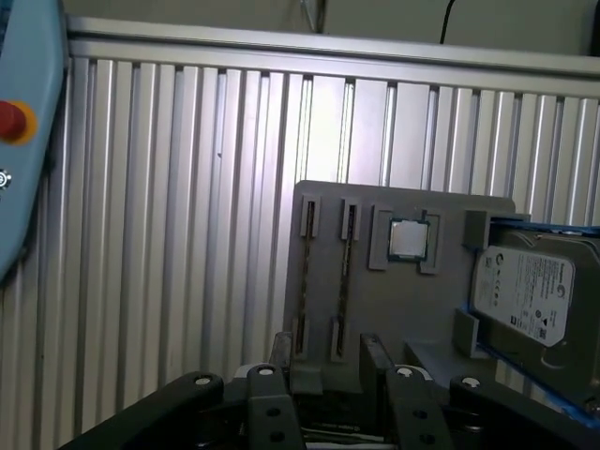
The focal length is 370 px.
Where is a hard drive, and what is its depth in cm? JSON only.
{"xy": [536, 276], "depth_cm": 25.4}
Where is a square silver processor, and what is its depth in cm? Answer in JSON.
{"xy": [407, 233], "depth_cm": 32.9}
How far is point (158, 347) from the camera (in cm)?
35.4
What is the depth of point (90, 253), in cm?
34.6
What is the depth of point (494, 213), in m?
0.304
